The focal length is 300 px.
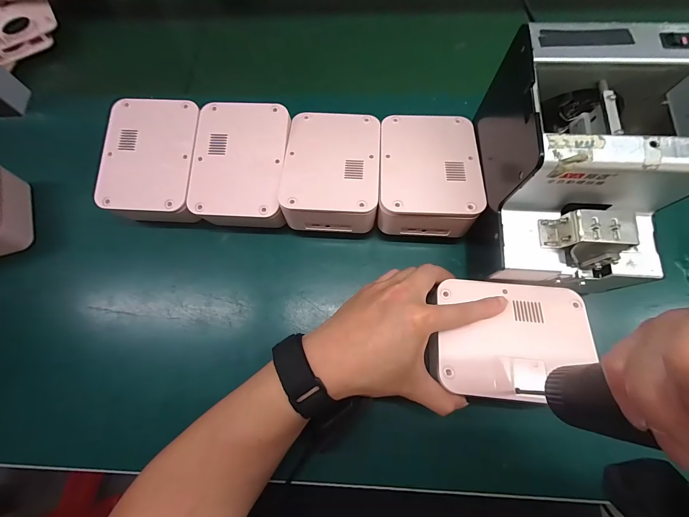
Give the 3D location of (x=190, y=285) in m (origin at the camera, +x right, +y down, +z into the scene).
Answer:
(-0.171, 0.030, 0.337)

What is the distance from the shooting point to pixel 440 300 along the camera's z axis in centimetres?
27.4

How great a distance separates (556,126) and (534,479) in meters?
0.316

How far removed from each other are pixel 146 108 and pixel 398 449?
1.435 feet

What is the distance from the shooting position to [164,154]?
319 mm

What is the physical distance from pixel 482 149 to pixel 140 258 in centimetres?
38.5

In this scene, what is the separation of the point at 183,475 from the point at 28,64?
1.948 ft

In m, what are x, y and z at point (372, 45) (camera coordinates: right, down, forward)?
(0.041, -0.317, 0.450)

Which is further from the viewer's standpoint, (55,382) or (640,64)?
(55,382)

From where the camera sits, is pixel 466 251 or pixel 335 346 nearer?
pixel 335 346

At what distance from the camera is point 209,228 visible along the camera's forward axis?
13.91 inches

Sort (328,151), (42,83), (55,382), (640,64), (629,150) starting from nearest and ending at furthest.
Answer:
(629,150) < (640,64) < (328,151) < (42,83) < (55,382)

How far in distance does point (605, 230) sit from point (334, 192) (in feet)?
0.723

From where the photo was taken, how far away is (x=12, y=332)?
38.1 centimetres

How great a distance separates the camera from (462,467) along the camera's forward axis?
283mm

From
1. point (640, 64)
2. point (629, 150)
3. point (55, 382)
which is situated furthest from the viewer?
point (55, 382)

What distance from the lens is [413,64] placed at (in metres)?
0.459

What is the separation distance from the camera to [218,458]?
21.6cm

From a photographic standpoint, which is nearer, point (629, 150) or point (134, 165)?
point (629, 150)

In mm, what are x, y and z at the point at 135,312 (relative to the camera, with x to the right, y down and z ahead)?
(-226, 58, 329)

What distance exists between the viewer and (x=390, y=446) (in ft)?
0.940

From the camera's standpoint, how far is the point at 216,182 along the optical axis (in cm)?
31.5

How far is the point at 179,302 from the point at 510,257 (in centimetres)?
32.9
